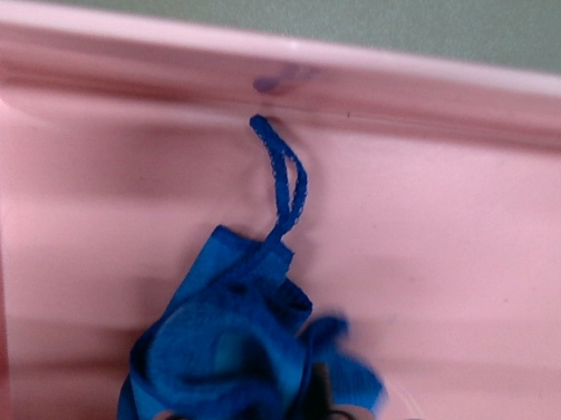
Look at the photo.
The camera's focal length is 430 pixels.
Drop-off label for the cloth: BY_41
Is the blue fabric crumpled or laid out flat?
It is crumpled and bunched up.
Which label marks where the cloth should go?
BY_41
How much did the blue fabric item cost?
The photo can't tell us what it cost.
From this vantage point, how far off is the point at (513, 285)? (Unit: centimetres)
18.0
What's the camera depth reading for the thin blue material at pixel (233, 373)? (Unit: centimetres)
15.3
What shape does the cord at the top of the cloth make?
A narrow loop
